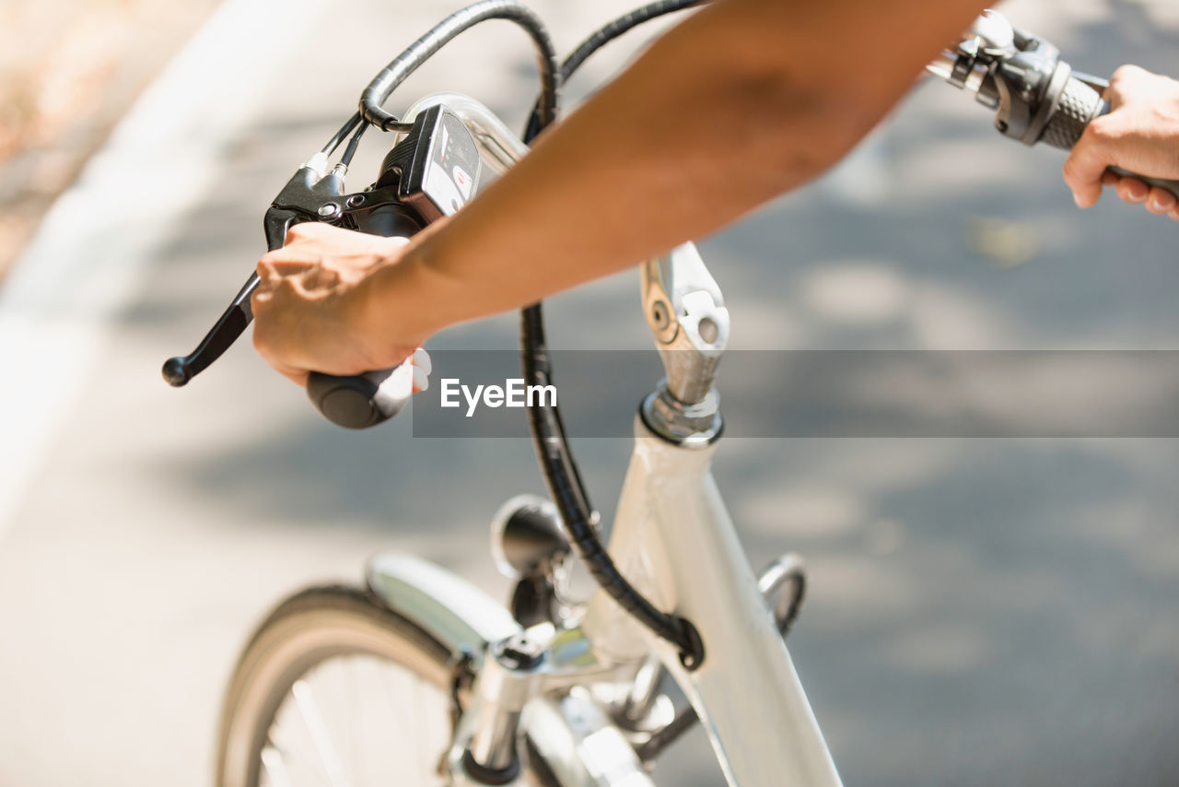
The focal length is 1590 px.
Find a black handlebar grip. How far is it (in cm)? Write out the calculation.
Pixel: (368, 385)
Endpoints: (354, 428), (394, 205)
Size in pixels = √((394 − 354)² + (428 − 205)²) = 227 px
Real size ≈ 10.5 cm
Depth = focal length × real size ÷ size in pixels = 1590 × 10.5 ÷ 227 = 73.5 cm
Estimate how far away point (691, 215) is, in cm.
63.6
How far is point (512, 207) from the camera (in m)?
0.653
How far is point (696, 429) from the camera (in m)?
0.885
